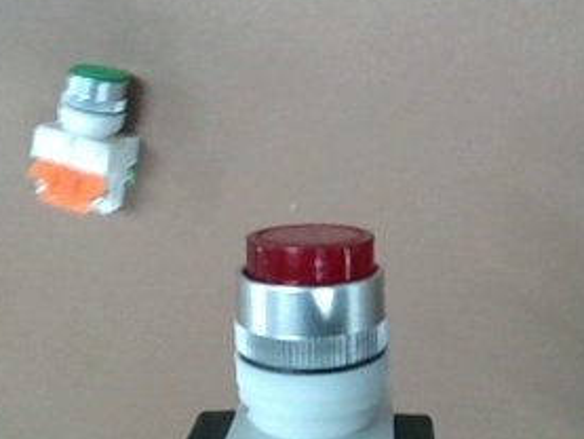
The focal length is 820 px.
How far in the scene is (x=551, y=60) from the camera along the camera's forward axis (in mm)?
325

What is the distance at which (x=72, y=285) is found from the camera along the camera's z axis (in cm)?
42.2

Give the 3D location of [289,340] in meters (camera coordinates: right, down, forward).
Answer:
(0.000, 0.020, 0.141)

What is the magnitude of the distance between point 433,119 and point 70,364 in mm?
227

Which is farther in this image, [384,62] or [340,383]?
[384,62]

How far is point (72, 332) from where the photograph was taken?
1.409 ft

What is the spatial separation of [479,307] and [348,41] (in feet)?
0.429

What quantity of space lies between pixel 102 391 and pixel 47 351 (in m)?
0.035

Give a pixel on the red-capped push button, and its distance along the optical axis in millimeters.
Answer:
(308, 330), 140 millimeters

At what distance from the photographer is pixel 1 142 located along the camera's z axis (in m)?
0.411

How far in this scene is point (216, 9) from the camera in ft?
1.184

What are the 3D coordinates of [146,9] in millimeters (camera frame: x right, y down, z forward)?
(-65, -95, 371)

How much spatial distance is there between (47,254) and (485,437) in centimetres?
23.2

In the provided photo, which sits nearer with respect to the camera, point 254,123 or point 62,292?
point 254,123

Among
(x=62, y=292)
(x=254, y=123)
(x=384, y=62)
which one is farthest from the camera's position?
(x=62, y=292)

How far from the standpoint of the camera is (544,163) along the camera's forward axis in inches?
13.27

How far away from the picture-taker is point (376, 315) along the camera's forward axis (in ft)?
0.481

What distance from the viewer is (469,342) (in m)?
0.368
